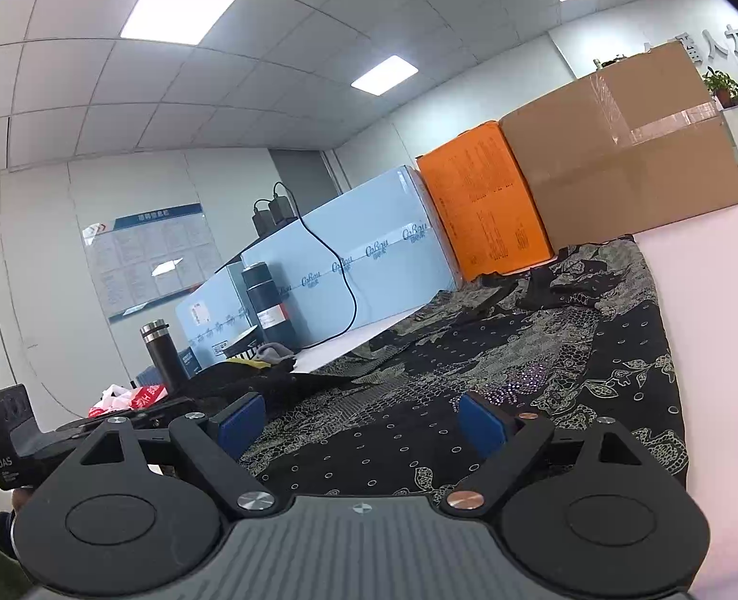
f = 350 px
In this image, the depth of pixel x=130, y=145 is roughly 2368 millimeters.
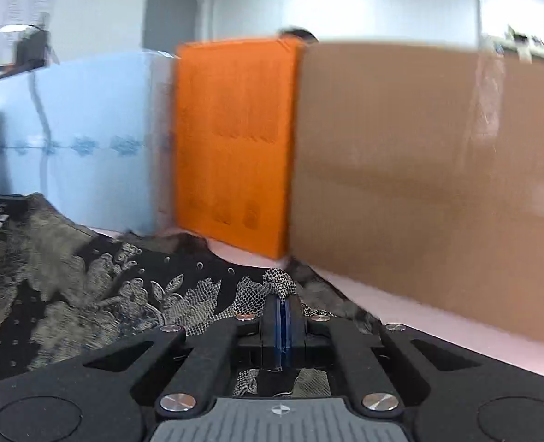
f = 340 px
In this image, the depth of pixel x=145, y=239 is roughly 479 millimeters.
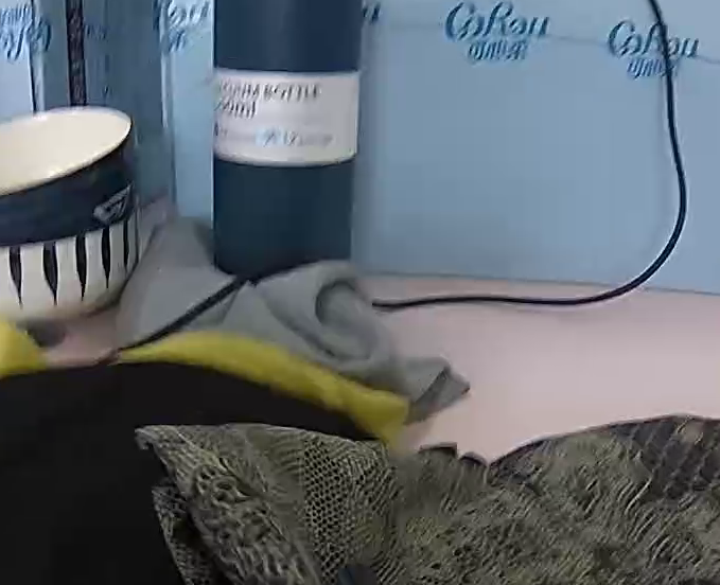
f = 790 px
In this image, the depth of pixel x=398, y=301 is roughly 421 millimeters.
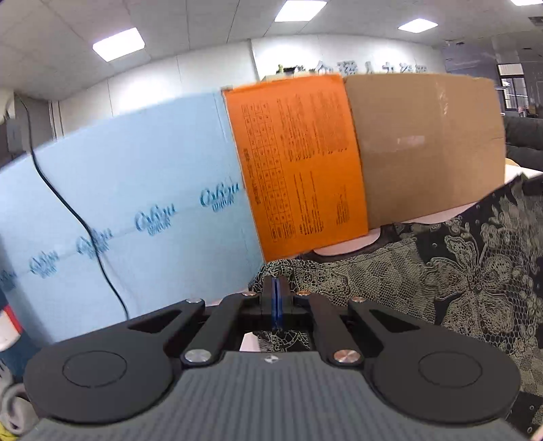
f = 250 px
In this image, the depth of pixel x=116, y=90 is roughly 3006 millimeters.
